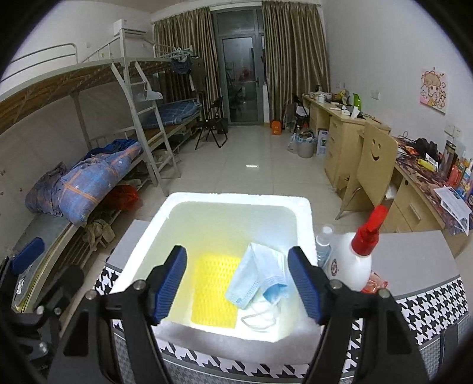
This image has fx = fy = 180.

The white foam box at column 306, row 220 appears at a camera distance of 0.6 feet.
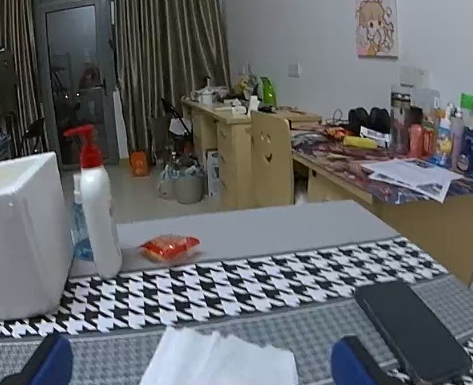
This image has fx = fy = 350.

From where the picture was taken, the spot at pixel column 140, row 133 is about 12.2 feet away.
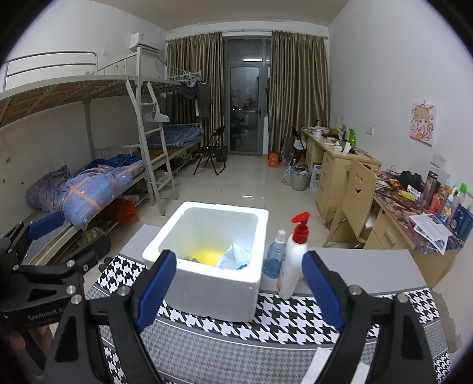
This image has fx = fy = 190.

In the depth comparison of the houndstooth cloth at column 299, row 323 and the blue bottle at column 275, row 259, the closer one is the houndstooth cloth.
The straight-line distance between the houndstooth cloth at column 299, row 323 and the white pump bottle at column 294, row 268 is 0.4 feet.
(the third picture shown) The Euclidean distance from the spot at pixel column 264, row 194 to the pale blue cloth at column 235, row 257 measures 6.9 feet.
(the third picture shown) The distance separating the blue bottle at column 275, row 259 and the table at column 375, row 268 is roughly 1.0 feet.
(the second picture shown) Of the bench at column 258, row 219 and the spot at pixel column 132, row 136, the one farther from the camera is the spot at pixel column 132, row 136.
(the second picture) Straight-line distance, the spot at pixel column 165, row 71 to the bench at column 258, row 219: 11.2 feet.
